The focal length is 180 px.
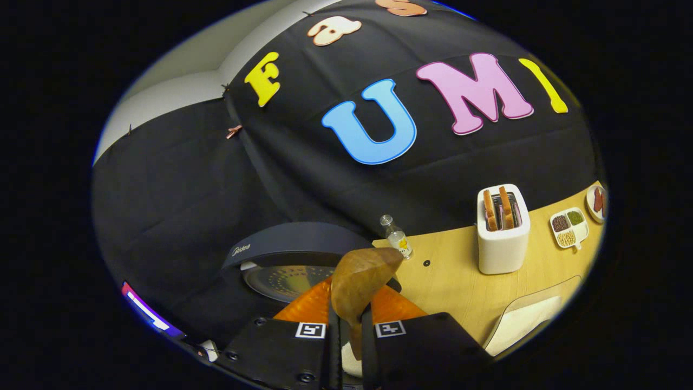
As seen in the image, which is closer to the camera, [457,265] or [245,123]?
[457,265]

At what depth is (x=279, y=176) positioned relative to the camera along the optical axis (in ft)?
2.811

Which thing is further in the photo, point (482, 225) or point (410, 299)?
point (410, 299)

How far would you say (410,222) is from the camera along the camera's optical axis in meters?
0.721

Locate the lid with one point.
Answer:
(292, 260)

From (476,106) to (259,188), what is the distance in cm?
113.6

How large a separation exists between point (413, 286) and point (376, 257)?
0.468 m

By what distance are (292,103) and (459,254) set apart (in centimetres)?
91.3

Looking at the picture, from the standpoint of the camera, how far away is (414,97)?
17.52 inches

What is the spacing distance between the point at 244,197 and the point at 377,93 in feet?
2.868

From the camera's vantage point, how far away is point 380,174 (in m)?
0.673

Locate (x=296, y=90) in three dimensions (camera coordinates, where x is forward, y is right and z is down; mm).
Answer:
(581, -220, -532)

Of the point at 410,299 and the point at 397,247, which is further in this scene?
the point at 397,247

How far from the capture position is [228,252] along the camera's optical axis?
2.268 ft

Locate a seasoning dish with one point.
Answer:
[568, 226]

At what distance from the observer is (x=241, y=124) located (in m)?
0.776

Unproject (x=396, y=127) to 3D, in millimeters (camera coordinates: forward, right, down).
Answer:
(535, 170, -282)

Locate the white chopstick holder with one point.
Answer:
(503, 231)

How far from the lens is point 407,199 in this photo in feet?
2.242

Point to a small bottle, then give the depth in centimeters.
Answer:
(398, 238), 52.3 centimeters

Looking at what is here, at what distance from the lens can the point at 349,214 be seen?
80.5cm
